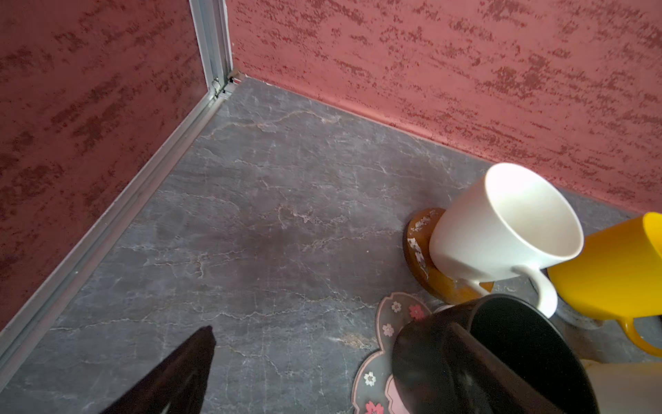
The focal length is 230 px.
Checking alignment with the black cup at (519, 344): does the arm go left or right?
right
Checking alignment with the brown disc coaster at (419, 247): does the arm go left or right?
right
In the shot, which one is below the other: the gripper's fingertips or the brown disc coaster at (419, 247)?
the gripper's fingertips
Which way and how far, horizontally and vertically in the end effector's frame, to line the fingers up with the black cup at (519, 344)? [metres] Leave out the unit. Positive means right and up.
0.140, -0.073
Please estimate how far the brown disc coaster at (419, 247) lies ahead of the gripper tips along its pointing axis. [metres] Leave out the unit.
0.154
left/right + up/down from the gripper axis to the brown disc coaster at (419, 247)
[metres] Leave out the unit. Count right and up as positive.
0.106, -0.071
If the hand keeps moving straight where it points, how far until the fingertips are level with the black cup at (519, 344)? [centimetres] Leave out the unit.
4.6
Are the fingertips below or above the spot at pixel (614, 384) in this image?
above
